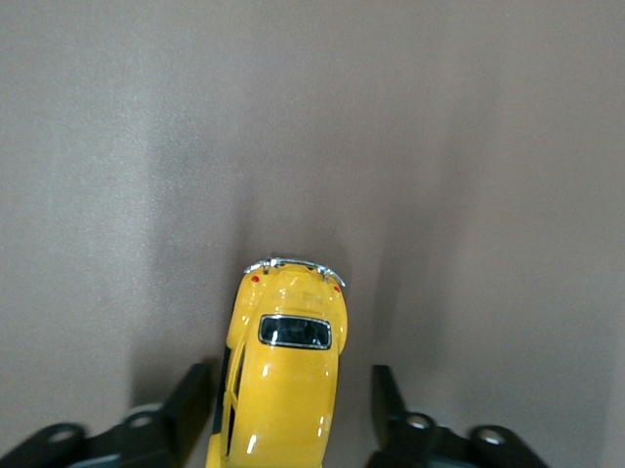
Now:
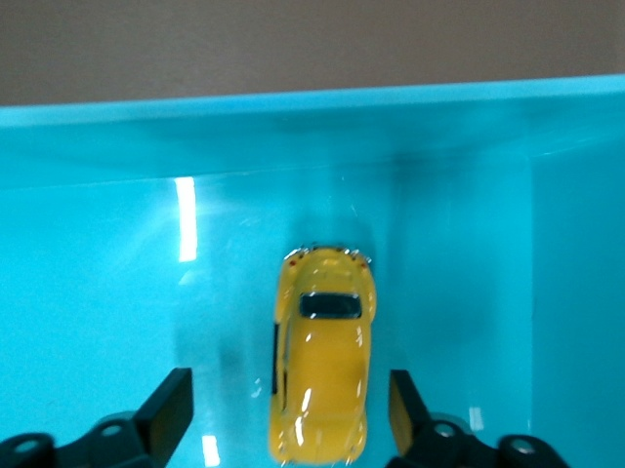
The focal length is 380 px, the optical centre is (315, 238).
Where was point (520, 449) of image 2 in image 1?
on the gripper
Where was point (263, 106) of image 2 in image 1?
moved
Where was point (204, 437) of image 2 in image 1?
out of view
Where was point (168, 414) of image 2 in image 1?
on the gripper
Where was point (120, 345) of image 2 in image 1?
out of view
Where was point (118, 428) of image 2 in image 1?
on the gripper
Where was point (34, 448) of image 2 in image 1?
on the gripper
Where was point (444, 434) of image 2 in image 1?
on the gripper
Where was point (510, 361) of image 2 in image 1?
out of view
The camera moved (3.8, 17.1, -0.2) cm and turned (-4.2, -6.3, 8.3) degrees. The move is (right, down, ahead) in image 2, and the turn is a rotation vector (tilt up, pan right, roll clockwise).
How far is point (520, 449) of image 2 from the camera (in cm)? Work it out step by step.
In image 1: it moves with the camera, so can't triangulate
Depth ≈ 9.7 cm
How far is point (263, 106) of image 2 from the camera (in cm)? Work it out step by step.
In image 1: it moved, so can't triangulate
Depth ≈ 8.2 cm
